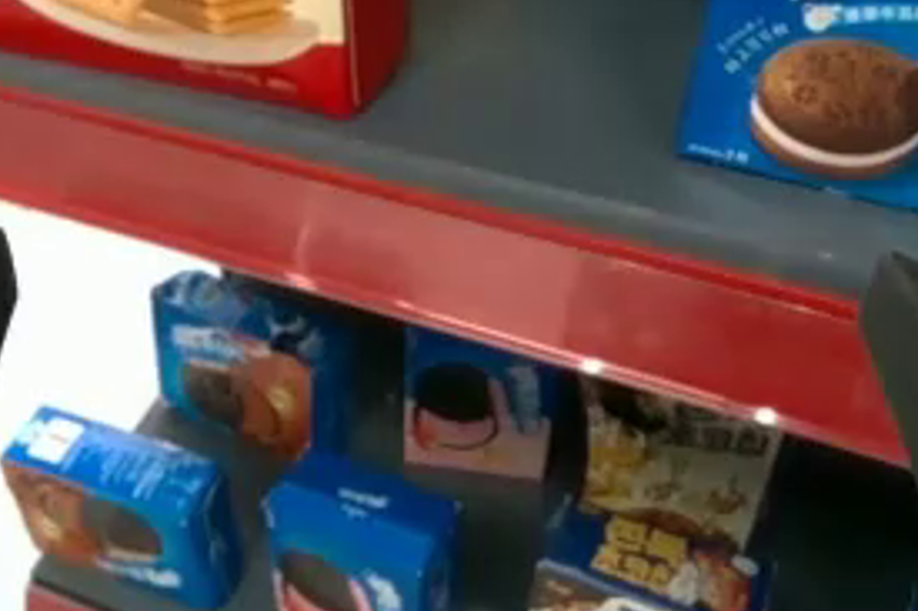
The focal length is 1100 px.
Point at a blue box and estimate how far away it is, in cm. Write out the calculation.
Pixel: (125, 499)
Opposite edges: (1, 461), (238, 544)
Size in pixels = √((238 − 1)² + (544 − 461)²) = 251 px
Real size ≈ 15.2 cm
Depth = focal length × real size / size in pixels = 1100 × 15.2 / 251 = 66.6 cm
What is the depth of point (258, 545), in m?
0.718
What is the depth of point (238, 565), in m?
0.702
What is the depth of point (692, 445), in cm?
64.4
